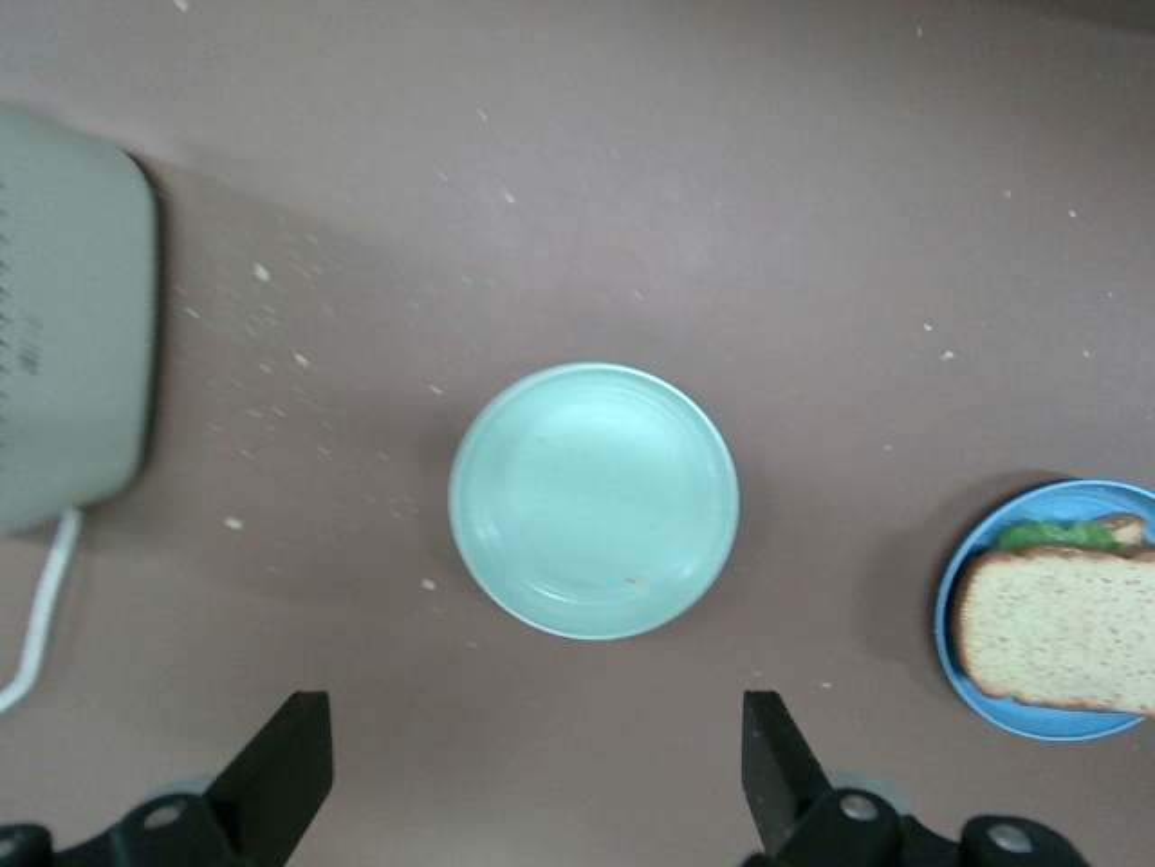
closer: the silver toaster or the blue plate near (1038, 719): The silver toaster.
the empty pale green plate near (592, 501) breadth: 204 mm.
